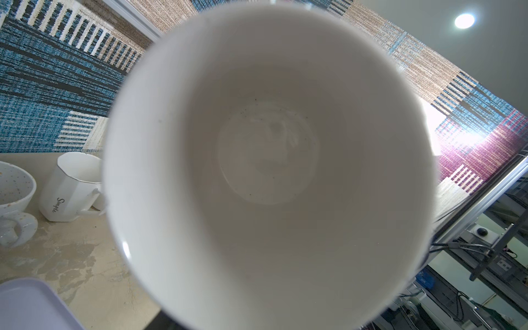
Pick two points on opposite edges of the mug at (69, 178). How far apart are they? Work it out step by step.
Physical size ≈ 12.4 cm
Opposite edges: (67, 152), (73, 220)
Size in the image = sqrt((73 - 67)^2 + (220 - 152)^2) = 68 px
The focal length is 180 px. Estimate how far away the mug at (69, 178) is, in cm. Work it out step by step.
Depth = focal length * physical size / size in the image = 180 * 12.4 / 68 = 32.8 cm
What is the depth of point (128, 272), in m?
0.369
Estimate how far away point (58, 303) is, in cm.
26.5
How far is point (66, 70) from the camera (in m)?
0.409
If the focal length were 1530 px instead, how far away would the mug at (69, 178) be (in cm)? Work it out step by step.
Depth = focal length * physical size / size in the image = 1530 * 12.4 / 68 = 279.0 cm
